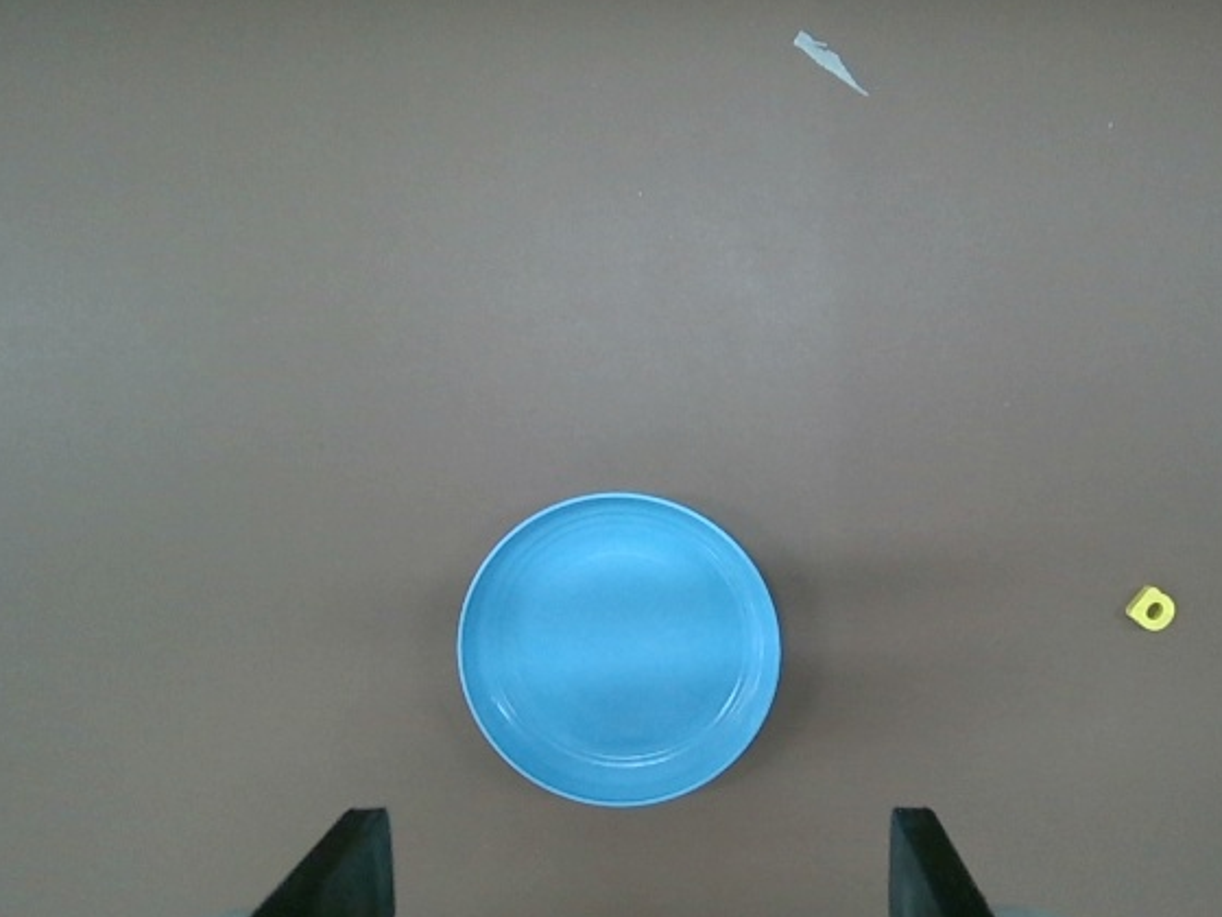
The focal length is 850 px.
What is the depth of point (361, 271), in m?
0.514
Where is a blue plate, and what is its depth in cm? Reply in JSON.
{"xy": [618, 640], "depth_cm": 53.8}
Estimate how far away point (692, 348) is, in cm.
52.0
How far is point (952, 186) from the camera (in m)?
0.508
